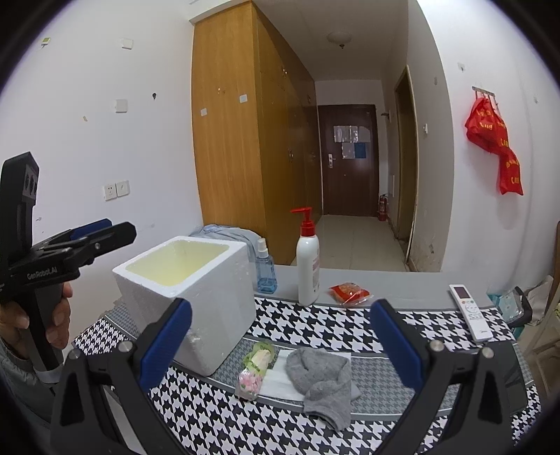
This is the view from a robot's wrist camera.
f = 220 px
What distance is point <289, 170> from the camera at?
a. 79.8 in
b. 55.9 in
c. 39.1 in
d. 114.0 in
a.
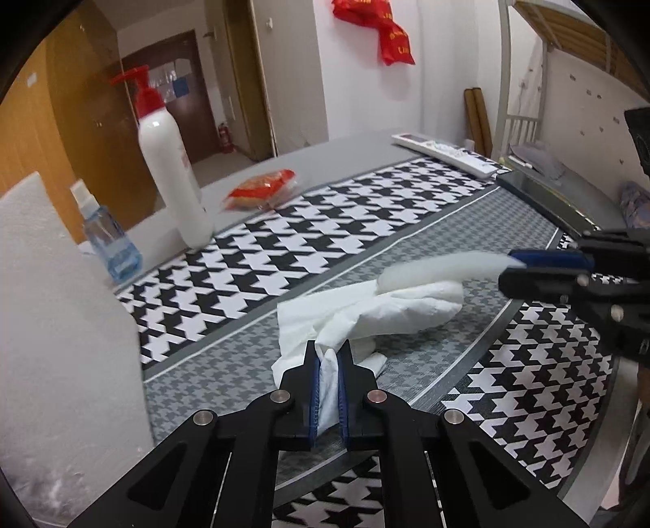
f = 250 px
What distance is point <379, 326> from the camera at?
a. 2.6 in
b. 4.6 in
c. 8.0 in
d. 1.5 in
b.
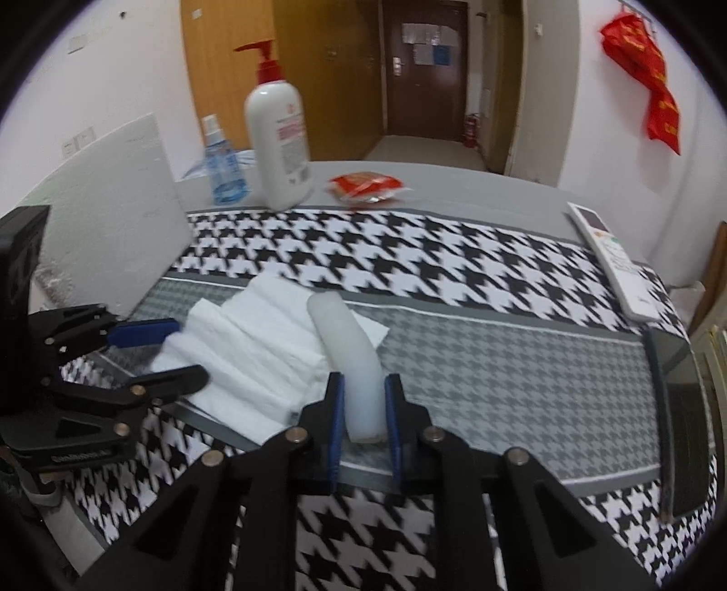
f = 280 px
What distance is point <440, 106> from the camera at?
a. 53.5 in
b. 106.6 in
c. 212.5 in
b.
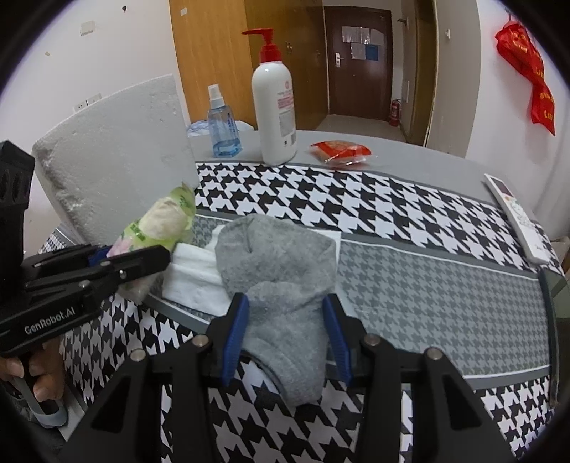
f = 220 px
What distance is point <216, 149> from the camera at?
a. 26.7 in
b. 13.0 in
b.
